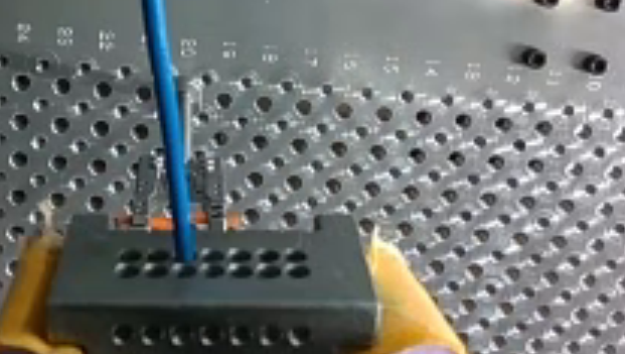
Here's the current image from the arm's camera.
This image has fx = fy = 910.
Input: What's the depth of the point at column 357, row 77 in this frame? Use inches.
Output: 17.7 inches
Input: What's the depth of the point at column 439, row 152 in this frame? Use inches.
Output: 18.5 inches
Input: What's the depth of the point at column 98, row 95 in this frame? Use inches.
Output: 17.2 inches
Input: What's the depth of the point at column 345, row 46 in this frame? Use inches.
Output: 17.5 inches
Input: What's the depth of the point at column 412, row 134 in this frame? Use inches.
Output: 18.3 inches
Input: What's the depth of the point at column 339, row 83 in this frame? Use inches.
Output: 17.7 inches
